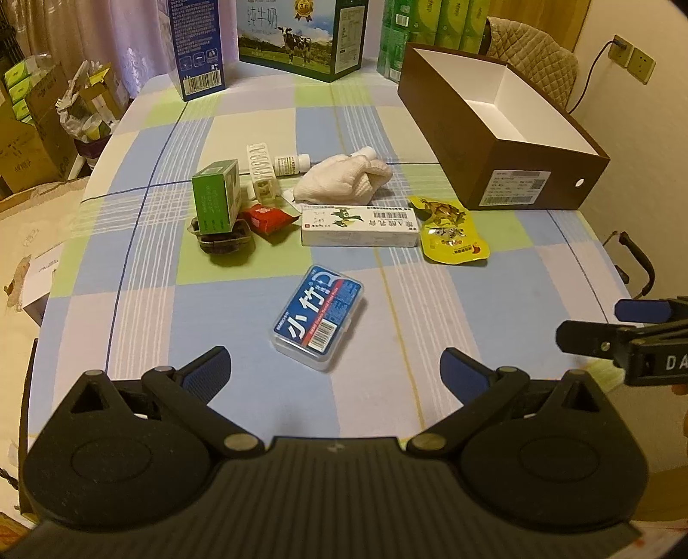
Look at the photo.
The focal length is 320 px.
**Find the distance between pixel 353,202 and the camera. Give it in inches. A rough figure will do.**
It's about 15 in away.

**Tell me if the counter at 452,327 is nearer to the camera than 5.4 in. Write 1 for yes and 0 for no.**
0

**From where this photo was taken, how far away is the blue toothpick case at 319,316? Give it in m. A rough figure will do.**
Close to 0.27 m.

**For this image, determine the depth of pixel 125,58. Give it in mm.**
Pixel 125,58 sits about 1075 mm away.

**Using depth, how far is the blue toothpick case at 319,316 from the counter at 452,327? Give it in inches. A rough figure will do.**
That's roughly 5 in.

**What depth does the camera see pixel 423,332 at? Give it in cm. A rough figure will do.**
I'd estimate 30 cm.

